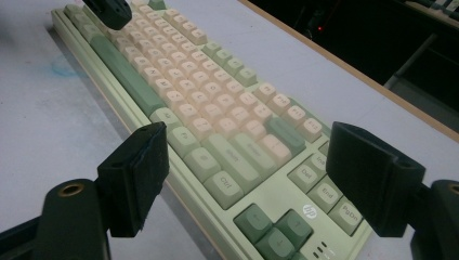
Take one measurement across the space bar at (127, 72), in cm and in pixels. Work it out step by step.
Actual size ≈ 1.7 cm
Edges: (118, 81), (132, 68)
Size in pixels = √((132 - 118)² + (81 - 68)²) = 19 px
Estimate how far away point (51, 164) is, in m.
0.160
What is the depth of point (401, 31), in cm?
136.1
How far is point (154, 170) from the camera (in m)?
0.084
